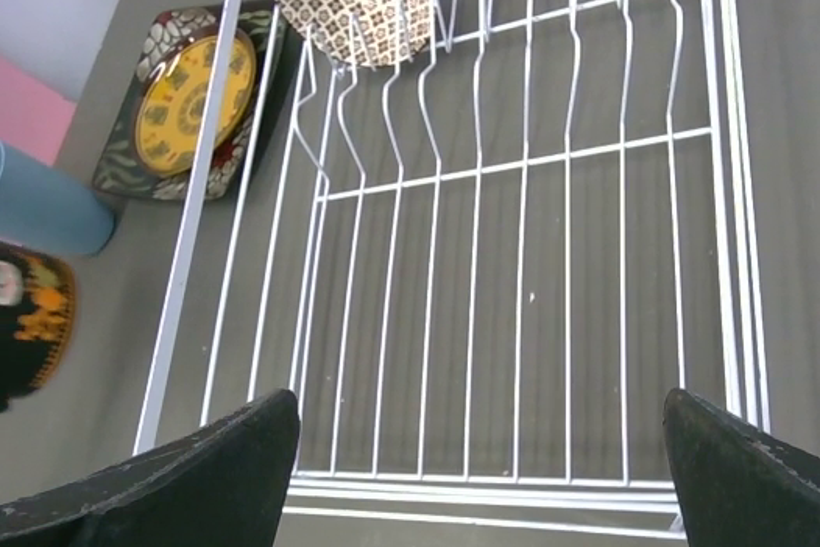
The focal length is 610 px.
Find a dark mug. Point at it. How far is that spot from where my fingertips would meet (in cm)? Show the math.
Where the fingertips would meet: pixel (480, 402), depth ~ 14.9 cm
Dark mug: pixel (36, 290), depth ~ 38.6 cm
Forward = object depth - fingertip depth = 38.6 - 14.9 = 23.7 cm
Right of the fingertips ~ -28.9 cm
Down from the fingertips ~ -3.9 cm
Total distance = sqrt(forward**2 + right**2 + down**2) = sqrt(23.7**2 + (-28.9)**2 + (-3.9)**2) = 37.6 cm
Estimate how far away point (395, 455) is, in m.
0.386
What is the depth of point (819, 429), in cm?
29.9
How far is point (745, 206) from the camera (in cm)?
34.1
